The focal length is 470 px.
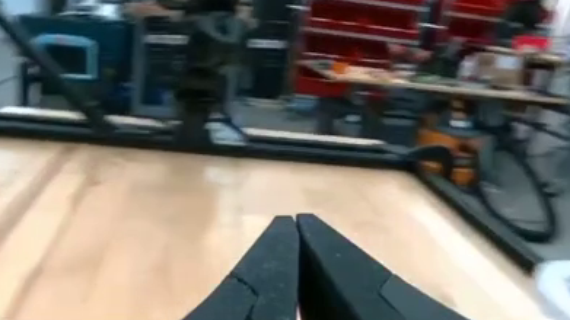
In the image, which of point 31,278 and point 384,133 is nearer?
point 31,278

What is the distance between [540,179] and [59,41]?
3.046 metres

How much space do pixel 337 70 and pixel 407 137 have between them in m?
0.650

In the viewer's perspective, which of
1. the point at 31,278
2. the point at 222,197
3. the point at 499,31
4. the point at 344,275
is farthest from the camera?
the point at 499,31

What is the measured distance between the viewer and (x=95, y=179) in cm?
59.0

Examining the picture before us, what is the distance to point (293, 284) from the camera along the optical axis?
0.236ft

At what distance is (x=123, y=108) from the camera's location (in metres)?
2.791

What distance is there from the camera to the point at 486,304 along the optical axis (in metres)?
0.458

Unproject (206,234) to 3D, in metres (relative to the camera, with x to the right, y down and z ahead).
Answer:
(-0.085, 0.080, 0.499)

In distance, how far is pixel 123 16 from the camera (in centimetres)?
255.3

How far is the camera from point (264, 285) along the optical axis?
2.76 inches

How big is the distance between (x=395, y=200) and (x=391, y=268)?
0.203 metres

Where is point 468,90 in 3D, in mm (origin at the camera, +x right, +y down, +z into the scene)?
(1220, -465, 3254)

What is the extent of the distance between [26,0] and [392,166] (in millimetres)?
5041

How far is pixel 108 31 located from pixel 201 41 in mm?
2253

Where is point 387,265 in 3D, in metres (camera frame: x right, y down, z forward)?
(0.105, 0.110, 0.501)

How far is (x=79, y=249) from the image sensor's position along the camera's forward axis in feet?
1.414

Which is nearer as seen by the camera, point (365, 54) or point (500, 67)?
point (500, 67)

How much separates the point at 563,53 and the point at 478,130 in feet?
2.720

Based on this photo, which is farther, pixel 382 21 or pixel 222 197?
pixel 382 21

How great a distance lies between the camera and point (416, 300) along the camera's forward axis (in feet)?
0.221

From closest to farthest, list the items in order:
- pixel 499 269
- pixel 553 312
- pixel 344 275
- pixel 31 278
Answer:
pixel 344 275, pixel 553 312, pixel 31 278, pixel 499 269

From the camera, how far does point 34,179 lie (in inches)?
22.09
